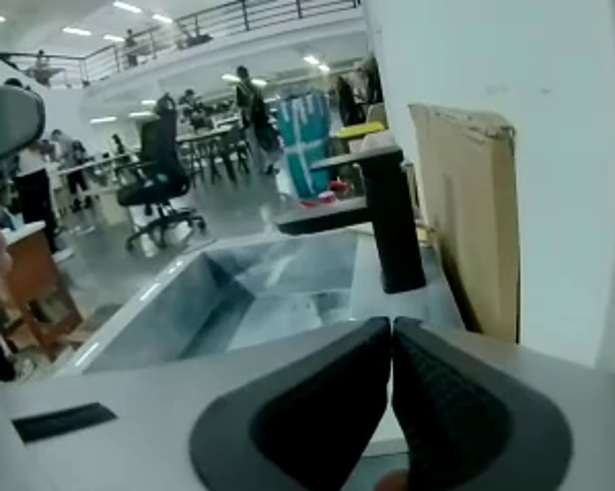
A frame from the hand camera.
1. I'd like the distance from the camera to the sink at (233, 290). Use a full sentence.
Seen from the camera, the sink at (233, 290) lies at a depth of 2.4 feet.
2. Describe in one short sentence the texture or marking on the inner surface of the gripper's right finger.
It has a dark, textured surface with a fine grid-like pattern.
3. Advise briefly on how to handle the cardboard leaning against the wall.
Keep it dry and grip its edges.
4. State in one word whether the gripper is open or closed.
Closed
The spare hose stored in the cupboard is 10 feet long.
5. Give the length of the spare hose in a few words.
10 feet
6. The faucet at (391, 216) is how far from the sink at (233, 290)? Use a full sentence.
The sink at (233, 290) and the faucet at (391, 216) are 1.6 feet apart.
7. Looking at this photo, what's the depth of the spot at pixel (317, 183)? Use a full sentence.
In camera coordinates, the spot at pixel (317, 183) has a depth of 9.3 feet.
